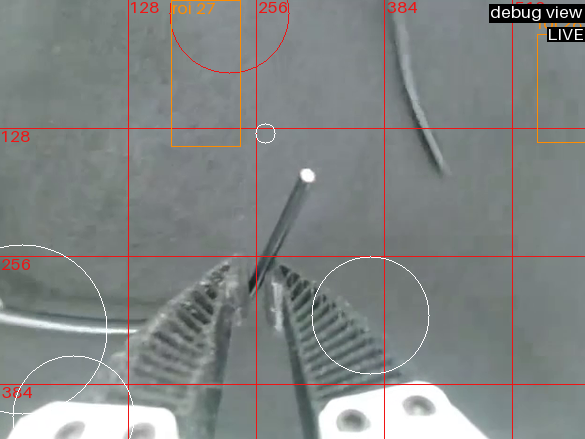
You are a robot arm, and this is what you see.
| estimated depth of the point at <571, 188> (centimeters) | 18.3 |
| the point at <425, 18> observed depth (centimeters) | 15.7 |
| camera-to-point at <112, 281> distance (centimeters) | 15.2 |
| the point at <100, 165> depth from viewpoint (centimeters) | 14.4 |
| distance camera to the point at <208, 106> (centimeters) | 14.8 |
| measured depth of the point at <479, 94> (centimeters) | 16.6 |
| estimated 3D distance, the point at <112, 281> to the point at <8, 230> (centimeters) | 3.7 |
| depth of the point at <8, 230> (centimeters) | 14.2 |
